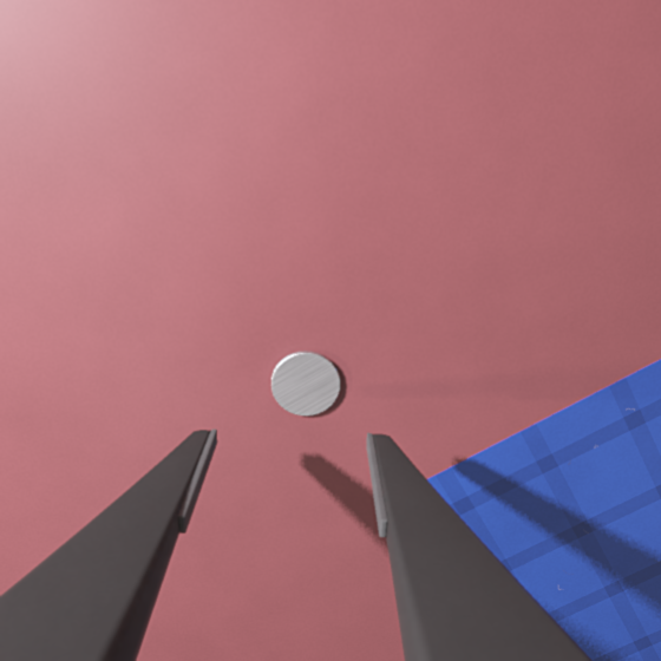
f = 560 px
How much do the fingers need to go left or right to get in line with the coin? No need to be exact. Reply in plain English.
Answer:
3 millimetres right.
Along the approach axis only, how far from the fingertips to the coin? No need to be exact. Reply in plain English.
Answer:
That'd be 21 millimetres.
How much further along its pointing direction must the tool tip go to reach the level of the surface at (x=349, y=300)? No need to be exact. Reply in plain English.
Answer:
Still 23 millimetres.
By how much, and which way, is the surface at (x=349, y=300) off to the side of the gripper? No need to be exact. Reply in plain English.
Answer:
My estimate is 16 millimetres right.
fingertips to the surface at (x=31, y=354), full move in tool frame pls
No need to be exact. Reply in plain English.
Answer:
It's 74 millimetres left, 15 millimetres up and 21 millimetres forward.
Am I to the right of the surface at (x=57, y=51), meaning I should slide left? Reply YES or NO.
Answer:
YES
